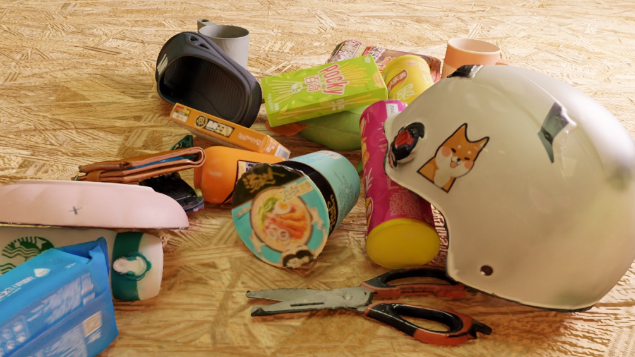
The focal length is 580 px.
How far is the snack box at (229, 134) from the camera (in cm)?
76.3
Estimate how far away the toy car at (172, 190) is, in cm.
65.2
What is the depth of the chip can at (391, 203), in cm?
64.4
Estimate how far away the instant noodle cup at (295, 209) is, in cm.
61.3
